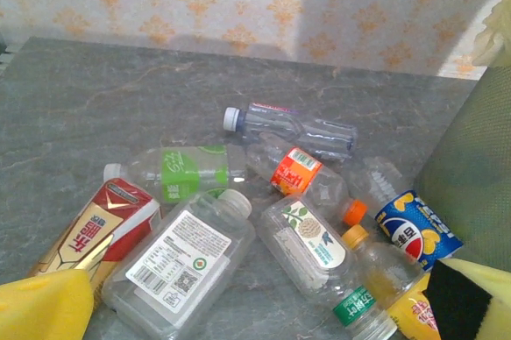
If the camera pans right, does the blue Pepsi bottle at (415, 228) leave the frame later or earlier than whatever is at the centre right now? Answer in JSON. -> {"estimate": "later"}
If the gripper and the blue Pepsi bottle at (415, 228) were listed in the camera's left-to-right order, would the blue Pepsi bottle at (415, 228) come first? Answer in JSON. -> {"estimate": "no"}
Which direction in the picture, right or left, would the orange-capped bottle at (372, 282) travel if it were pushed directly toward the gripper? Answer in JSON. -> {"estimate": "left"}
